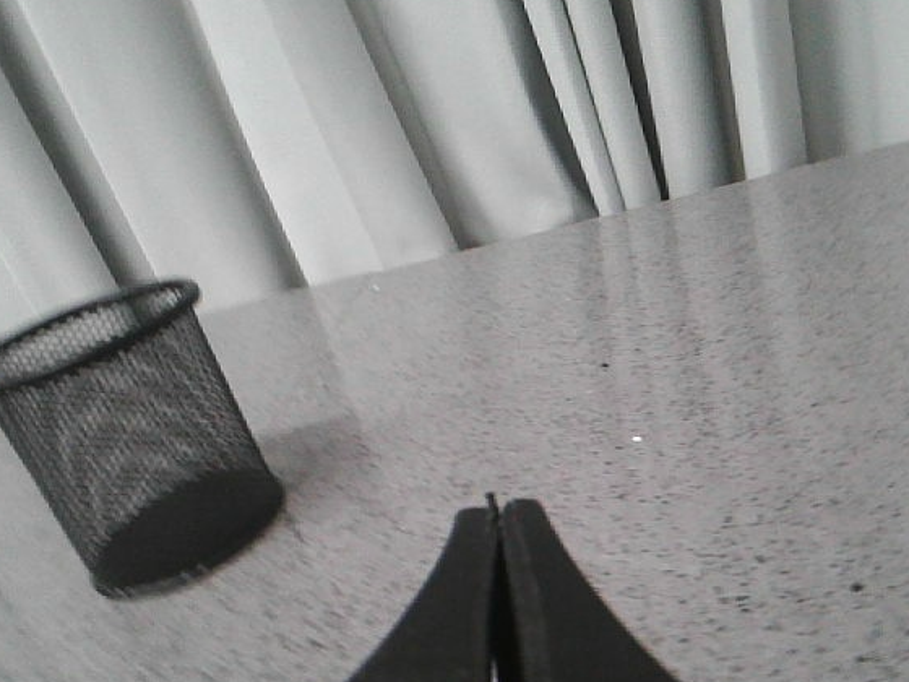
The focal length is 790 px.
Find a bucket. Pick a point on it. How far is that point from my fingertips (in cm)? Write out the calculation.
Where the fingertips would meet: at (509, 564), depth ≈ 11.7 cm
Bucket: at (133, 432), depth ≈ 28.7 cm
Ahead = object depth − fingertip depth = 28.7 − 11.7 = 17.0 cm
Right of the fingertips ≈ -13.3 cm
Down from the fingertips ≈ -0.2 cm
Distance = √(ahead² + right² + down²) = √(17.0² + (-13.3)² + (-0.2)²) = 21.6 cm
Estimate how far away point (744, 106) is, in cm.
56.4
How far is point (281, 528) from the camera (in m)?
0.321
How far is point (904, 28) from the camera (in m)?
0.535
